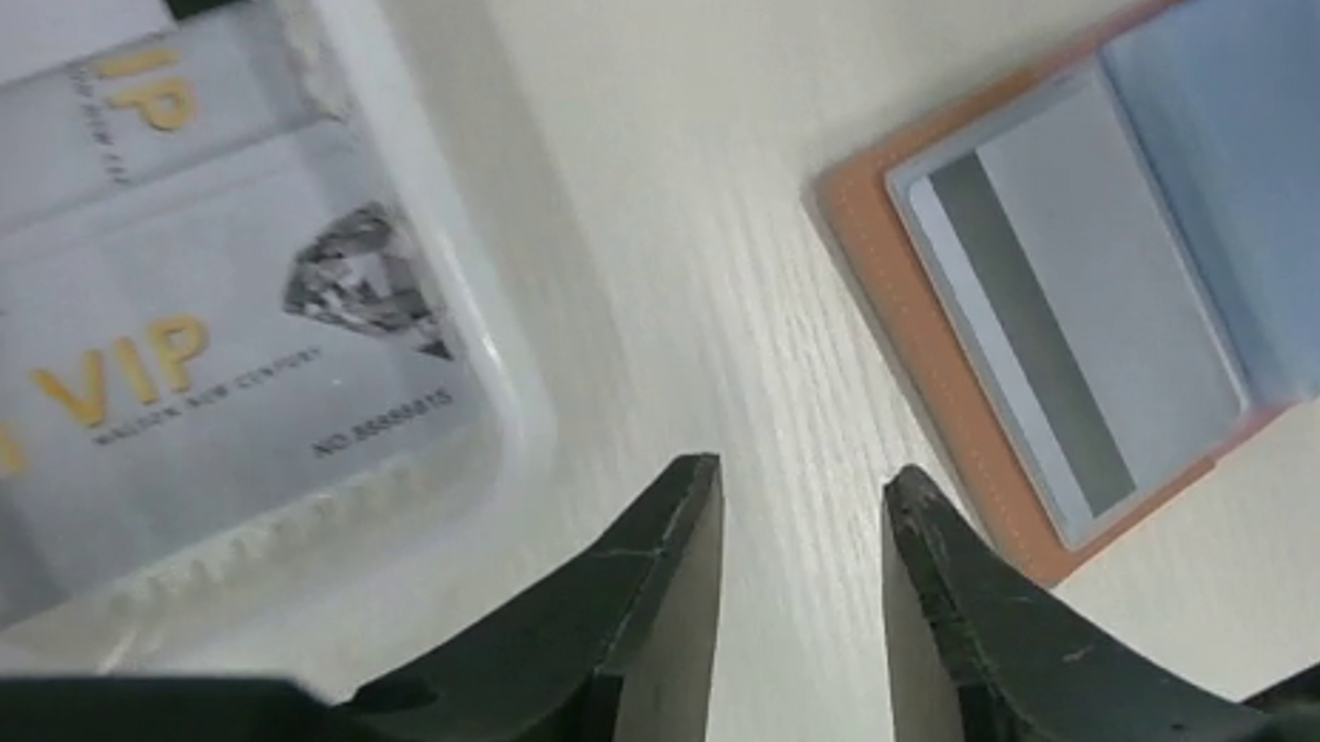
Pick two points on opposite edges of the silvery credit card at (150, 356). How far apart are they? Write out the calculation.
Actual span ≈ 5.9 cm
Edges: (85, 205), (224, 529)
Apparent span = √((224 − 85)² + (529 − 205)²) = 353 px
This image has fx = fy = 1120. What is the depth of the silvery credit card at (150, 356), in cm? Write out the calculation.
Depth = focal length × actual span ÷ apparent span = 1120 × 5.9 ÷ 353 = 18.7 cm
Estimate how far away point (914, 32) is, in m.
0.242
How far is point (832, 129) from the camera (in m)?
0.235
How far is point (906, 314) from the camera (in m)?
0.237
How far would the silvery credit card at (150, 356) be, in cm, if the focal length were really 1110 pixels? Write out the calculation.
Depth = focal length × actual span ÷ apparent span = 1110 × 5.9 ÷ 353 = 18.6 cm
